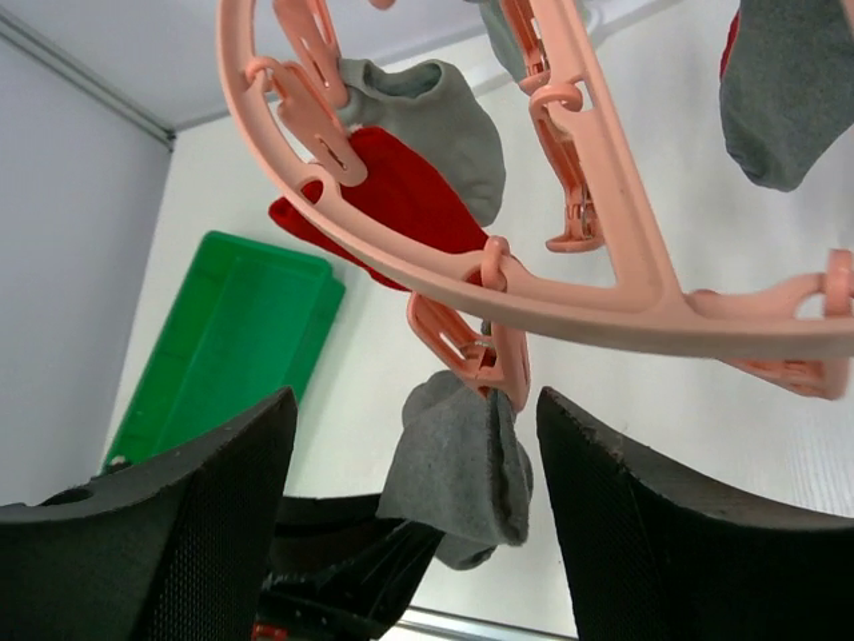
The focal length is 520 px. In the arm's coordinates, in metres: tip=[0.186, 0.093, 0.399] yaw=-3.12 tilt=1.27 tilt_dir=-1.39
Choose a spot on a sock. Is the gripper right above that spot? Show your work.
Sock: at (461, 477)
Where the gripper would land: (608, 484)
Offset right in the image ≈ -0.011 m
Offset up in the image ≈ -0.018 m
Image right, in the arm's axes = (cos(yaw), sin(yaw)) = (cos(-3.12), sin(-3.12)) = (-1.000, -0.022)
Image up, in the arm's axes = (-sin(yaw), cos(yaw)) = (0.022, -1.000)
Move = offset right × image right + offset up × image up = -0.011 × (-1.000, -0.022) + (-0.018) × (0.022, -1.000) = (0.011, 0.018) m
New position = tip + move = (0.186, 0.093) + (0.011, 0.018) = (0.197, 0.111) m
Length of the move = √(0.011² + 0.018²) = 0.021 m
Lined up (within 0.02 m)? 0.021 ≥ 0.02, so no
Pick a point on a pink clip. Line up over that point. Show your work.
Pink clip: at (307, 43)
Where the gripper would land: (608, 484)
Offset right in the image ≈ -0.048 m
Offset up in the image ≈ 0.152 m
Image right, in the arm's axes = (cos(yaw), sin(yaw)) = (cos(-3.12), sin(-3.12)) = (-1.000, -0.022)
Image up, in the arm's axes = (-sin(yaw), cos(yaw)) = (0.022, -1.000)
Move = offset right × image right + offset up × image up = -0.048 × (-1.000, -0.022) + 0.152 × (0.022, -1.000) = (0.051, -0.151) m
New position = tip + move = (0.186, 0.093) + (0.051, -0.151) = (0.237, -0.058) m
Length of the move = √(0.051² + (-0.151)²) = 0.159 m
Lined up already (within 0.02 m)? 0.159 ≥ 0.02, so no
